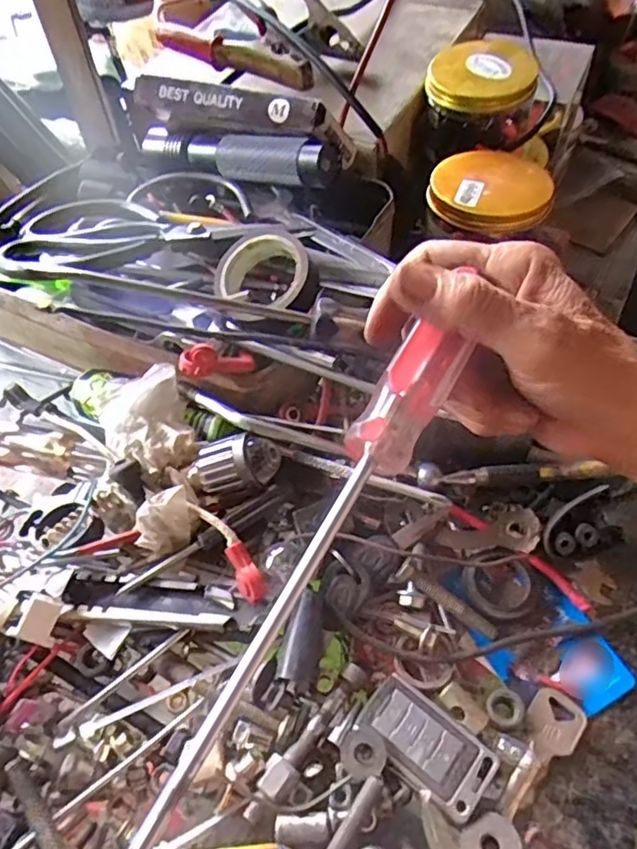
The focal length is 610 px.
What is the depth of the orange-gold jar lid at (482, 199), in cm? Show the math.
Endpoints: (425, 194), (554, 194)
Actual size ≈ 8.9 cm
Size in pixels = 554 − 425 = 129 px
Depth = focal length × actual size / size in pixels = 610 × 8.9 / 129 = 42.1 cm
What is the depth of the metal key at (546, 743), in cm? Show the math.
Endpoints: (568, 696), (504, 817)
Actual size ≈ 5.9 cm
Size in pixels = √((568 − 504)² + (817 − 696)²) = 137 px
Depth = focal length × actual size / size in pixels = 610 × 5.9 / 137 = 26.3 cm
